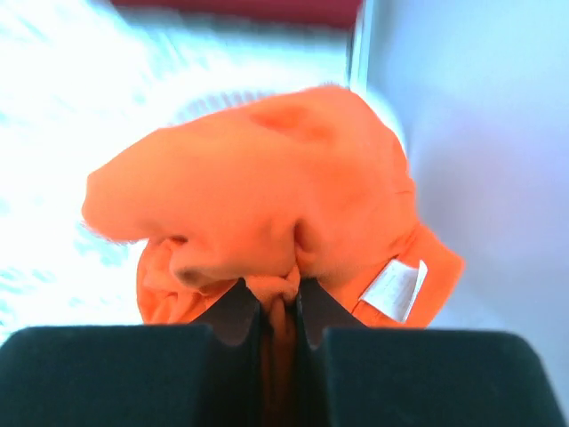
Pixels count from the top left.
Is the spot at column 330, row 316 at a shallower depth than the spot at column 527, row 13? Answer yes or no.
Yes.

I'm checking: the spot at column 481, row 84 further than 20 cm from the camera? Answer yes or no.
Yes.

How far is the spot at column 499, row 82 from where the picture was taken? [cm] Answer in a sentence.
In camera coordinates, the spot at column 499, row 82 has a depth of 23 cm.

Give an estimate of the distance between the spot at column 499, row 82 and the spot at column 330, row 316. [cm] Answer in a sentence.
The segment joining the spot at column 499, row 82 and the spot at column 330, row 316 has a length of 22 cm.

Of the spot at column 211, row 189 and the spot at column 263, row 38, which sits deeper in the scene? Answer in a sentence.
Ranking the spot at column 211, row 189 and the spot at column 263, row 38 by depth, the farther comes out as the spot at column 263, row 38.

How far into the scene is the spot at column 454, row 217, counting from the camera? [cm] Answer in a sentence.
The spot at column 454, row 217 appears at a camera distance of 26 cm.

